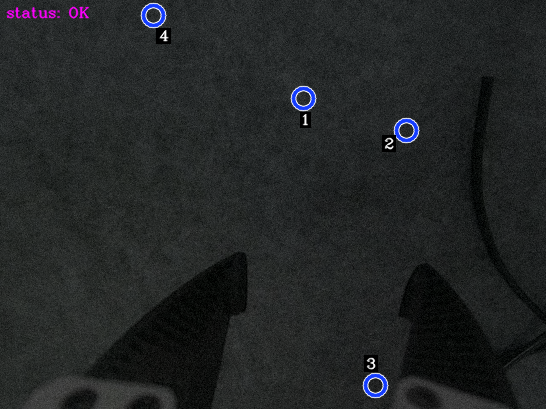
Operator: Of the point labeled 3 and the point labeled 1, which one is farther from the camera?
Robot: The point labeled 3 is farther.
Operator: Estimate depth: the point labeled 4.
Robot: The depth is 0.152 m.
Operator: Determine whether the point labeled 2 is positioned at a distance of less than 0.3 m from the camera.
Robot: Yep.
